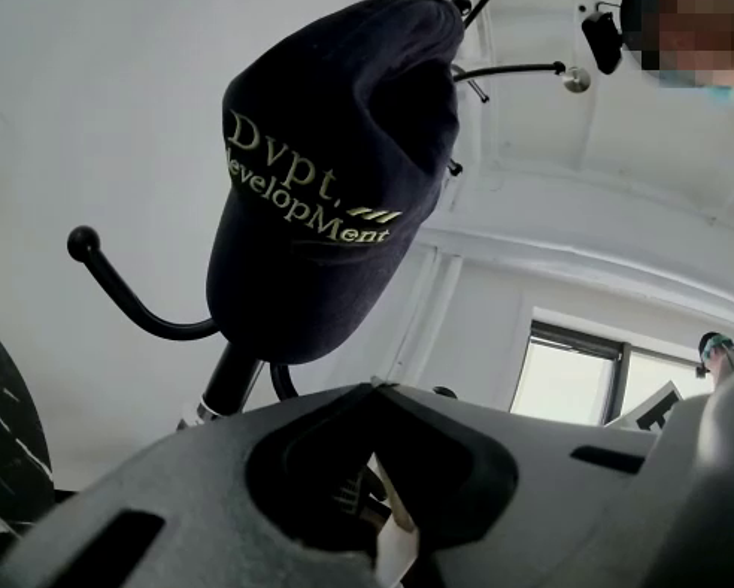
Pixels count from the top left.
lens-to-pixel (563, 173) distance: 1.58 m
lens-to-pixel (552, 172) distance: 1.62 m
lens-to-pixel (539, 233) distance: 1.19 m
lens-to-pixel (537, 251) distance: 1.24 m
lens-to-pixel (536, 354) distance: 1.58 m
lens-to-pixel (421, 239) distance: 1.65 m
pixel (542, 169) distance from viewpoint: 1.66 m
